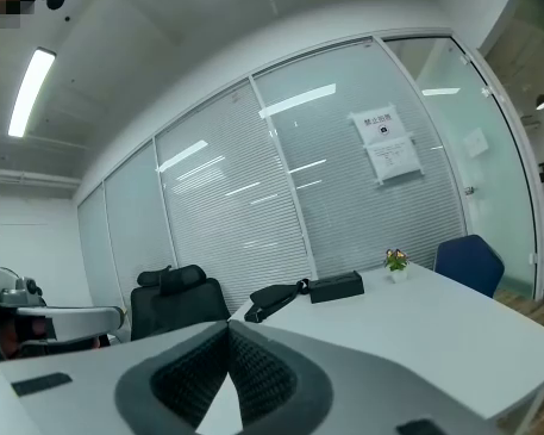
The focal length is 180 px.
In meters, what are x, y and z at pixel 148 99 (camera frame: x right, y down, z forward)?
(-1.296, -1.378, 1.524)

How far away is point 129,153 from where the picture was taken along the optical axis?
59.60 inches

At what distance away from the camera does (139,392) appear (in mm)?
30

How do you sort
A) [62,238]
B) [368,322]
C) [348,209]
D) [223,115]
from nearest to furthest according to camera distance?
[368,322], [348,209], [223,115], [62,238]

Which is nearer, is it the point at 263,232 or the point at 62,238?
the point at 263,232

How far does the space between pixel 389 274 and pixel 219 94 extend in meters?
1.707

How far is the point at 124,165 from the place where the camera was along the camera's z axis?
155.2cm

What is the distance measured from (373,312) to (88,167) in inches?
136.60

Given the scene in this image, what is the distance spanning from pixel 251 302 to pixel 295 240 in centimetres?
46.1

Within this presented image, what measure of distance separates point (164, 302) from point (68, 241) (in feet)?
8.321

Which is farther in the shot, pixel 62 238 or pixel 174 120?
pixel 62 238

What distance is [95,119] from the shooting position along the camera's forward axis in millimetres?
1725

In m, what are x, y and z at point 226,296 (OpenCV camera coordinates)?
(-0.317, 0.579, 1.208)

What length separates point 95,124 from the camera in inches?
70.64

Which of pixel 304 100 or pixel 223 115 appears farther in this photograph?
pixel 223 115

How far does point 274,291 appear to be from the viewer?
0.947 m

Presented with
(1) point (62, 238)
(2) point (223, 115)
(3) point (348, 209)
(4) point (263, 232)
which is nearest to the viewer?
(3) point (348, 209)

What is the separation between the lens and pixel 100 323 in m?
0.099

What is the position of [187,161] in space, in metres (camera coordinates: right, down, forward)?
(-0.677, -0.478, 1.345)

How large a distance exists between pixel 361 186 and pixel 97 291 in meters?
3.250

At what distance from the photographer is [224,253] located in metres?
1.231

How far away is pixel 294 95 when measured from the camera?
46.48 inches

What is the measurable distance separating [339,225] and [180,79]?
6.431 feet
